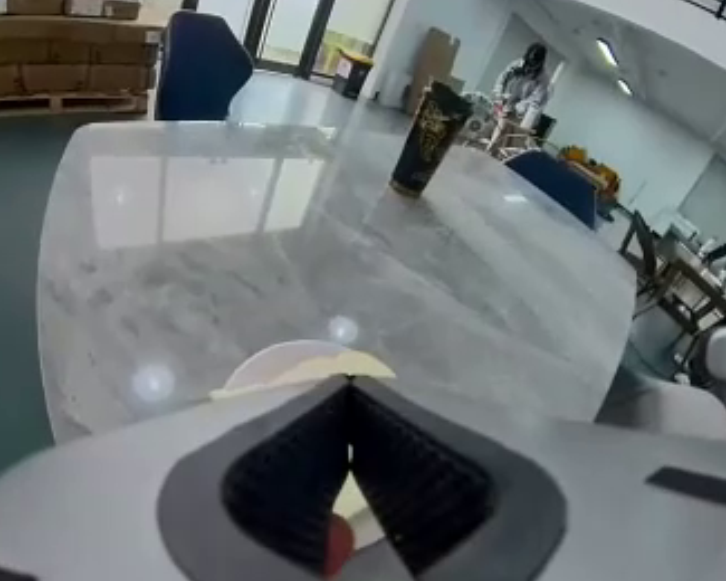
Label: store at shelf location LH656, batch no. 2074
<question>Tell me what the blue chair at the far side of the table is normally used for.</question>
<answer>Sitting on</answer>
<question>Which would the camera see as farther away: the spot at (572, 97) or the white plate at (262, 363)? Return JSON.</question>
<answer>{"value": "spot at (572, 97)"}</answer>
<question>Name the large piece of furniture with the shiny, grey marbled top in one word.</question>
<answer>Table</answer>
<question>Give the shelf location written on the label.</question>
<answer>Shelf location LH656</answer>
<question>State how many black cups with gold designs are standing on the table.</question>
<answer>There is one black cup with gold designs.</answer>
